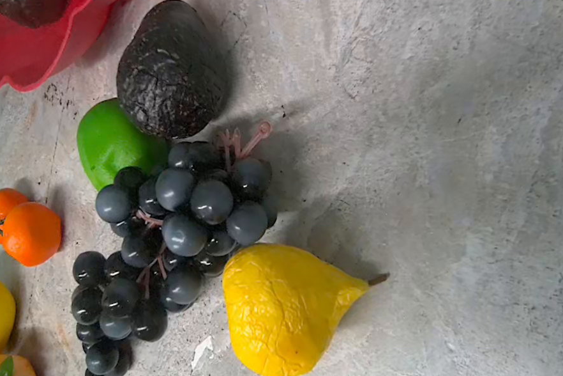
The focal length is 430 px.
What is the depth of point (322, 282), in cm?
18.0
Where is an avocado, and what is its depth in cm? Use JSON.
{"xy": [170, 69], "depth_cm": 21.0}
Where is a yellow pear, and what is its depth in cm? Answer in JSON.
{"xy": [280, 312], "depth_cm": 16.6}
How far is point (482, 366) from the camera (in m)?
0.167
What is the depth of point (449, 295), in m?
0.176
